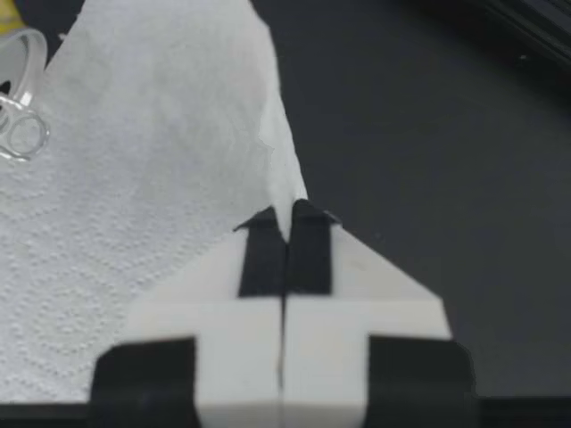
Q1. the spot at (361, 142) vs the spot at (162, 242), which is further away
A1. The spot at (361, 142).

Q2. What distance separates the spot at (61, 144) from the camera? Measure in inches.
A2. 7.6 inches.

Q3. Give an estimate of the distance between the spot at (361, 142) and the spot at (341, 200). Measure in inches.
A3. 1.1 inches.

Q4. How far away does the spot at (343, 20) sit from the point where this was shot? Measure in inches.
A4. 9.4 inches.

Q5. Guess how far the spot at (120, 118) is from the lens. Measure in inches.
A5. 7.9 inches.

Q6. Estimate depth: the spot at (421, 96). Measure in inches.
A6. 9.5 inches.

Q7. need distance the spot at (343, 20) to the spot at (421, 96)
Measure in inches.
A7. 1.8 inches.

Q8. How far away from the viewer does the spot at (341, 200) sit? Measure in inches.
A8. 8.6 inches.

